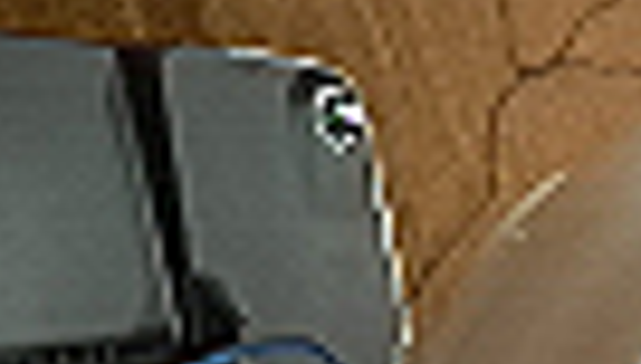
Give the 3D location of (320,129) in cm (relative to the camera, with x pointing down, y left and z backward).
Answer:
(-4.6, 0.1, -75.4)

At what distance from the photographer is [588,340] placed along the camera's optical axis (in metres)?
0.11

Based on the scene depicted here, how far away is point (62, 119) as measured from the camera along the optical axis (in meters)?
0.63

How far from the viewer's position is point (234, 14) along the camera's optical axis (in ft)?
3.58

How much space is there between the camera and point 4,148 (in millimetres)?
586

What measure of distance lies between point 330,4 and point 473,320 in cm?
110.8

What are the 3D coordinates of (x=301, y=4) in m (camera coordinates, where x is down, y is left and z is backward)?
(-0.241, 0.027, -1.177)

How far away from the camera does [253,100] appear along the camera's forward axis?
71.3cm

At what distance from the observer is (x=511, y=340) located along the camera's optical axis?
0.413ft

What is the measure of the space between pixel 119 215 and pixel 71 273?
6.2cm

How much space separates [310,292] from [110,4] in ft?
1.45

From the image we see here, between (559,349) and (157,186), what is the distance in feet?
1.83

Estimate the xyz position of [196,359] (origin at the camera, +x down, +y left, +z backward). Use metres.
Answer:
(0.125, 0.088, -0.610)

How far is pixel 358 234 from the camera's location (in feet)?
2.52

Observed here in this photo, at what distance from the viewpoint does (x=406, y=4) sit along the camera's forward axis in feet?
4.33

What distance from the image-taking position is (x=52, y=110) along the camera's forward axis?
62.4 centimetres
